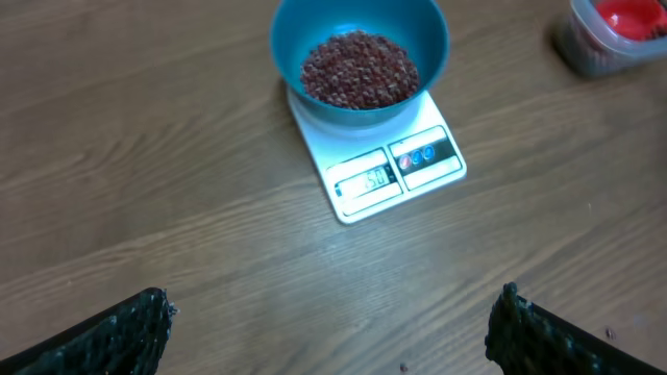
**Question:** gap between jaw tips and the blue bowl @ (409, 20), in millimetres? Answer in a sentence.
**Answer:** The blue bowl @ (409, 20) sits 352 millimetres from the gripper's fingertips.

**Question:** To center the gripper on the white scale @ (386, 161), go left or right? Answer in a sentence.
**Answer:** In the photo, the white scale @ (386, 161) is found to the right of the gripper.

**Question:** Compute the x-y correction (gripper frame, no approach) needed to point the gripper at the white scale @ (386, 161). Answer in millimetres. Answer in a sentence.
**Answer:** Aligning the claw with the white scale @ (386, 161) in gripper coordinates takes 56 millimetres to the right and 64 millimetres down.

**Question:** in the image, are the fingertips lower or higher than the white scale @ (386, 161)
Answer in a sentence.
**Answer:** The fingertips are lower in the image.

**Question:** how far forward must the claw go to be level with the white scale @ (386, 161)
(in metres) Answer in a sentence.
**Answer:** Along the tool axis, the white scale @ (386, 161) sits beyond the tool tip by 0.27 metres.

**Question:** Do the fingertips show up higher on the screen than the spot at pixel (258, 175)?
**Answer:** No.

